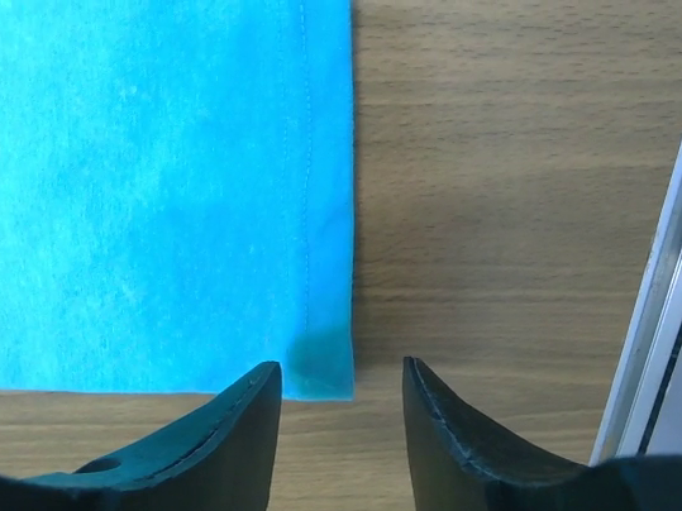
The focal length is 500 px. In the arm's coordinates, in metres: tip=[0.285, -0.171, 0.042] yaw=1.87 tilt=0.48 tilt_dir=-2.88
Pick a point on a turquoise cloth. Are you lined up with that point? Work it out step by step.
Turquoise cloth: pixel (151, 152)
Going straight down, the gripper lands at: (341, 351)
Offset right in the image ≈ -0.050 m
Offset up in the image ≈ 0.062 m
Image right, in the arm's axes = (cos(yaw), sin(yaw)) = (cos(1.87), sin(1.87)) = (-0.295, 0.956)
Image up, in the arm's axes = (-sin(yaw), cos(yaw)) = (-0.956, -0.295)
Move = offset right × image right + offset up × image up = -0.050 × (-0.295, 0.956) + 0.062 × (-0.956, -0.295) = (-0.045, -0.066) m
Target = tip + move = (0.285, -0.171) + (-0.045, -0.066) = (0.240, -0.237) m
Distance to move = √((-0.045)² + (-0.066)²) = 0.080 m
Lined up (within 0.02 m)? 0.080 ≥ 0.02, so no
